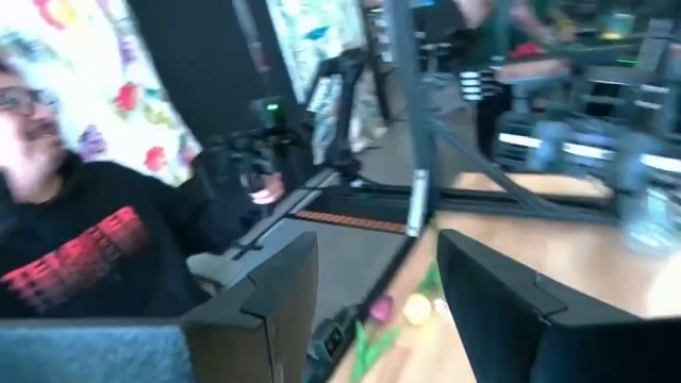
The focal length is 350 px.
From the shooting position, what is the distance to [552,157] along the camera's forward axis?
0.380 m

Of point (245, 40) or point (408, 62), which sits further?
point (245, 40)

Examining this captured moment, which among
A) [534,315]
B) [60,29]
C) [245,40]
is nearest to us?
[534,315]

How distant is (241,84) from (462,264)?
2.884m

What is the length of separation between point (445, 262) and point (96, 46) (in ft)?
7.562

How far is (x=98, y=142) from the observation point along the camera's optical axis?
1835 millimetres

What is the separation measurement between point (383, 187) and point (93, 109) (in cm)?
171.0

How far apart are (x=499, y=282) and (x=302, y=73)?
3357 mm

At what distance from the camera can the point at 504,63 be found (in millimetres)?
1958

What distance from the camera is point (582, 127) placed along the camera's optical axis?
0.369 meters

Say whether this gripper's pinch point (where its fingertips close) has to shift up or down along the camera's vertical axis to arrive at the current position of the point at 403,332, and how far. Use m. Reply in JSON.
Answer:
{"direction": "down", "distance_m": 0.211}

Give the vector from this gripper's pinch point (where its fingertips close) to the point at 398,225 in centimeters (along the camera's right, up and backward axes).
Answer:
(13.0, -6.5, -71.1)

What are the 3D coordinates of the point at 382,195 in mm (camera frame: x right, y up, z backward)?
(121, -15, -964)

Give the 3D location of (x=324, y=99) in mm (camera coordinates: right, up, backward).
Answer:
(-38, 226, -860)

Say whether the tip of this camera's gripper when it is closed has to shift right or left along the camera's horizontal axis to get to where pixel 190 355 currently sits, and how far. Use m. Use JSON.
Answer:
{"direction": "left", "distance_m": 0.026}

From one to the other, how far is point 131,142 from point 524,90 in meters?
2.253

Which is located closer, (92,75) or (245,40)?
(92,75)

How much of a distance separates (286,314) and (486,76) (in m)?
2.203

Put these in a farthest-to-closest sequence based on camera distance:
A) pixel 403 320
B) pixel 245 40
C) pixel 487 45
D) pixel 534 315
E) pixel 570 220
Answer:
pixel 245 40, pixel 487 45, pixel 570 220, pixel 403 320, pixel 534 315

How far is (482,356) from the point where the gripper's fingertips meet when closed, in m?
0.043

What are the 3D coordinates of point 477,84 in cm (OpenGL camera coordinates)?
(82.4, 63.0, -204.8)

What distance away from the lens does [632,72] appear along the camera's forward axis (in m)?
0.351

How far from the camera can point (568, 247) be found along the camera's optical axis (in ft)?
2.015

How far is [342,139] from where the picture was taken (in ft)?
2.932

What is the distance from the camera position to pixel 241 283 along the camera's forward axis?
0.070 metres

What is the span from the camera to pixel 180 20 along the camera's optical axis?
2290mm

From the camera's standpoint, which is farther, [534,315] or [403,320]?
[403,320]
